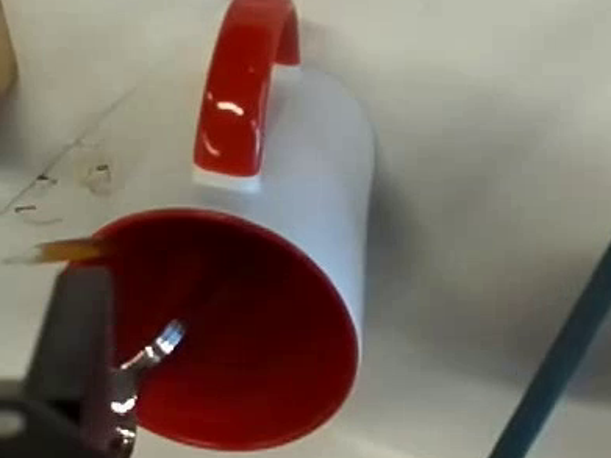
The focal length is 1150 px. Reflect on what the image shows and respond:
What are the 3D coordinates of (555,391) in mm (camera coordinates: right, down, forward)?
(68, 45, 326)

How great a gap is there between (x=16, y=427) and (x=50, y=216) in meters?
0.351

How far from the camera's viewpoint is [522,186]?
0.411m

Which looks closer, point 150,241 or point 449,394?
point 150,241

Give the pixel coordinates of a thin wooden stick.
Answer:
[71,250]

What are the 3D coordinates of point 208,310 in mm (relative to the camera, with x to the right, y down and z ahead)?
(-31, 25, 355)

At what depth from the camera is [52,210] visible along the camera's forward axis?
0.453 meters

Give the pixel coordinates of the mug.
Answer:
[332,164]

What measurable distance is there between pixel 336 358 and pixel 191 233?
0.189 ft

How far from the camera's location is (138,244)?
32.6cm

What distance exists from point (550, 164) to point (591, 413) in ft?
0.380

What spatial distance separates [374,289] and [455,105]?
88 mm

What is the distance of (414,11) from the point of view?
38.0cm

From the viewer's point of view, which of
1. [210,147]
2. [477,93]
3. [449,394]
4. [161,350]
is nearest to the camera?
[210,147]

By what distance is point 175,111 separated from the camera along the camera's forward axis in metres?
0.417

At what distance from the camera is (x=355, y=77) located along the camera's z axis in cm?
39.8

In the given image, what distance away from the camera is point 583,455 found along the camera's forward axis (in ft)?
1.573

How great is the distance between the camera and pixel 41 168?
44.2 centimetres

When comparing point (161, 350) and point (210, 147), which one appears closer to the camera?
point (210, 147)
